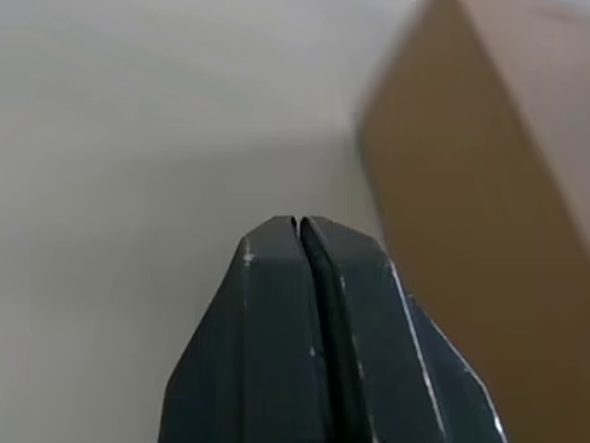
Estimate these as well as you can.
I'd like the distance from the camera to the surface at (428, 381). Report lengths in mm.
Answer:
about 63 millimeters
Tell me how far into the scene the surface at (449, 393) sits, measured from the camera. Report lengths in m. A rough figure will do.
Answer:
about 0.06 meters
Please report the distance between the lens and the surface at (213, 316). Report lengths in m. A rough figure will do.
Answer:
about 0.07 meters
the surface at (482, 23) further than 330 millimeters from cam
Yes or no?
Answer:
no
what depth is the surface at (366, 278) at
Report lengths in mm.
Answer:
about 72 millimeters
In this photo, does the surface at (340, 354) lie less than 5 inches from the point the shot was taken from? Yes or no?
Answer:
yes
